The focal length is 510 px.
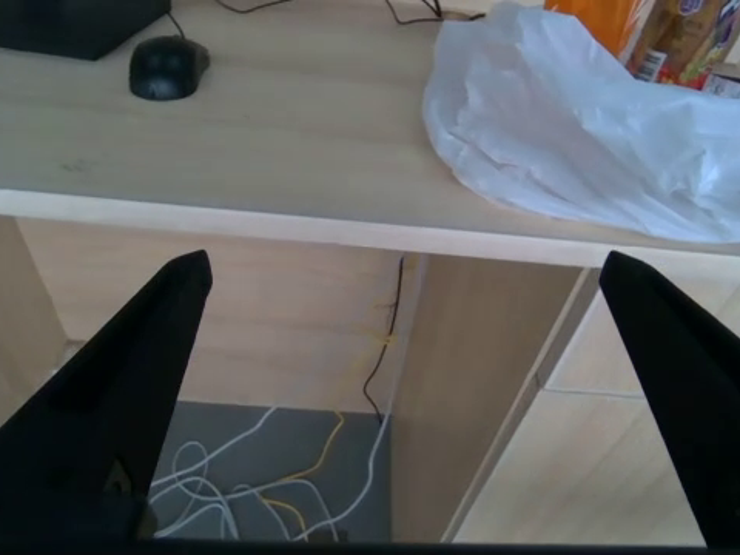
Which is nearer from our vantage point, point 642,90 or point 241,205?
point 642,90

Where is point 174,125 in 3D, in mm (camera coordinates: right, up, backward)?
(-139, 108, -368)

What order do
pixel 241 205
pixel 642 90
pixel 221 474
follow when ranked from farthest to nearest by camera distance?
1. pixel 221 474
2. pixel 241 205
3. pixel 642 90

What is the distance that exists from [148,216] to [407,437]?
772 mm

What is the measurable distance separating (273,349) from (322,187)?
79.2 centimetres

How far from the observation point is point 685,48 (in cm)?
38.4

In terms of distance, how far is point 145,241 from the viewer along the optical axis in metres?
0.893

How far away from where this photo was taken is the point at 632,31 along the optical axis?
354mm

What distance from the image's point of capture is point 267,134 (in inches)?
14.56

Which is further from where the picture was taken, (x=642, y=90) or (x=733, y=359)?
(x=642, y=90)

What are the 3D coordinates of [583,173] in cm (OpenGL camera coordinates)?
(12.4, 6.0, -29.4)

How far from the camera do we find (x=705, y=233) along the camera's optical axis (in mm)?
301

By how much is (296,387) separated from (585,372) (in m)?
0.853

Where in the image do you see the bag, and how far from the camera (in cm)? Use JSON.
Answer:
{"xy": [620, 131], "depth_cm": 25.5}

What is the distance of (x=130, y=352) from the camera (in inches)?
3.58

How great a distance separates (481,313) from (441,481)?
0.267m

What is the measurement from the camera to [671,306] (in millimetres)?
105

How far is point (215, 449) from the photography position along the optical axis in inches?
44.37
